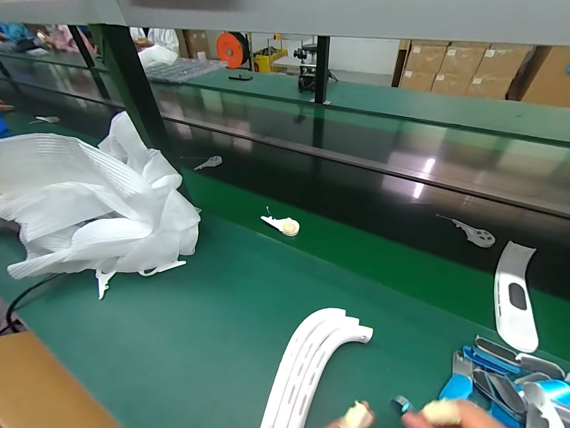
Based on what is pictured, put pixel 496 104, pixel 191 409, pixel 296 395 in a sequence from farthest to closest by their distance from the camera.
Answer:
pixel 496 104
pixel 191 409
pixel 296 395

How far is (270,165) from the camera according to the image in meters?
1.358

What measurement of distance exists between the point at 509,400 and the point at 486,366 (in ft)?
0.145

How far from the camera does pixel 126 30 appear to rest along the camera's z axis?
413 millimetres

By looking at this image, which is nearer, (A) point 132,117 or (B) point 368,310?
(B) point 368,310

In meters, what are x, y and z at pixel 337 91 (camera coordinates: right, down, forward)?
(0.297, -0.695, 1.423)

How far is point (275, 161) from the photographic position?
136.0 cm

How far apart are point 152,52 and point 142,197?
5.709 ft

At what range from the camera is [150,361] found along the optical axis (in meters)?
0.415

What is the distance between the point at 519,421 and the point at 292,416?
0.946 ft

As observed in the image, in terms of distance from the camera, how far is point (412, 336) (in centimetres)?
41.7

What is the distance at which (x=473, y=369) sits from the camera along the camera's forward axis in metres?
0.375

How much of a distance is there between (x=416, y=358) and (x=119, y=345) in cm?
49.8

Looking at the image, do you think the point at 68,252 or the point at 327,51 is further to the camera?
the point at 327,51

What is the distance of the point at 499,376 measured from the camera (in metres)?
0.365

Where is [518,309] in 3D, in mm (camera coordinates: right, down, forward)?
(398, 163, 429)

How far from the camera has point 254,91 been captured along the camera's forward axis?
5.723ft

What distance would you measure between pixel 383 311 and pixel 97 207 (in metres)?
0.623

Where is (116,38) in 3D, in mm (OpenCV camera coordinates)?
(-270, -281, 403)

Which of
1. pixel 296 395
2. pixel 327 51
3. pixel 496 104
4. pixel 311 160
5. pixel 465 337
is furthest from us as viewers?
pixel 496 104

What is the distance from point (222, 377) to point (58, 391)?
0.819ft

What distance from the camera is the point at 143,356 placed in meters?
0.425
